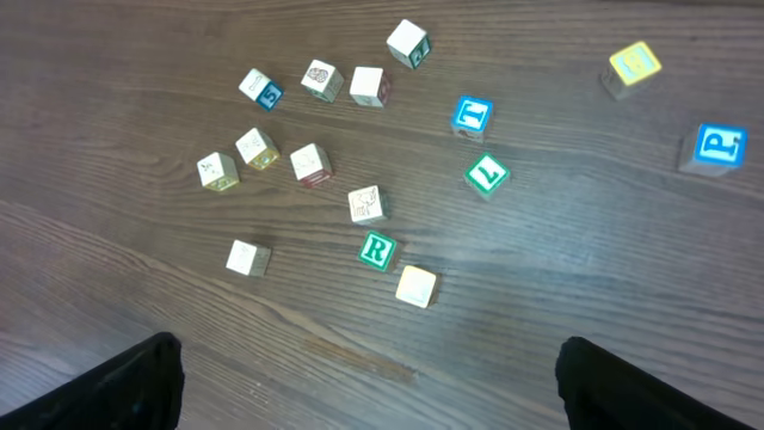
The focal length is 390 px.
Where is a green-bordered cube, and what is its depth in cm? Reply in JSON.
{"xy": [486, 173], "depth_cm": 34.0}
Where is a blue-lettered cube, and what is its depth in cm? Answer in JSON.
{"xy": [473, 111], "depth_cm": 35.1}
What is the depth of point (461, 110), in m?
0.35
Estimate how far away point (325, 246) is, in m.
0.41
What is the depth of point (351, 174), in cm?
41.1
